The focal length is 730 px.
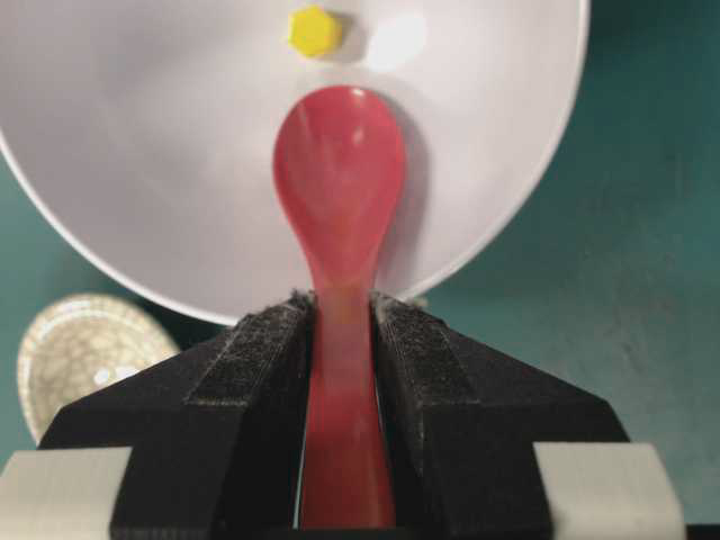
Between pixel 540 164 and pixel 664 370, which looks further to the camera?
pixel 664 370

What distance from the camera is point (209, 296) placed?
0.20 metres

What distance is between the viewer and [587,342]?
0.836ft

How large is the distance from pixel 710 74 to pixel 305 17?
0.420 ft

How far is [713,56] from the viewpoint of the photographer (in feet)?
0.75

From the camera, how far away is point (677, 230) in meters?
0.24

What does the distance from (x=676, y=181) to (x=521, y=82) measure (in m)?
0.08

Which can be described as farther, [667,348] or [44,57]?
[667,348]

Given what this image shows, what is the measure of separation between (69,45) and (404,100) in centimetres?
9.9

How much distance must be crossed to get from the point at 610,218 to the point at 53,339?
196 millimetres

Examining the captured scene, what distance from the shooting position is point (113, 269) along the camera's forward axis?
7.69 inches

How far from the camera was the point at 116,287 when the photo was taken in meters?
0.28

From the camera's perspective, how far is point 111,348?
0.26 meters

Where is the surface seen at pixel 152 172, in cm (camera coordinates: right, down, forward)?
(-6.1, -3.3, 22.1)

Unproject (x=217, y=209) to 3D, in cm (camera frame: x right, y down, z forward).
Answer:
(-4.2, -2.1, 22.2)

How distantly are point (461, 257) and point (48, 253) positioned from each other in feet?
0.56

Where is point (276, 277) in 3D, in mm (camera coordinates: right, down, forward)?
(-22, -1, 207)

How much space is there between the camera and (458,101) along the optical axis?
0.21 metres

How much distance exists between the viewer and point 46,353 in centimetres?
26.0

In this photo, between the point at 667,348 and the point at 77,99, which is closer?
the point at 77,99

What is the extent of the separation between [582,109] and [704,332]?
8.6 centimetres
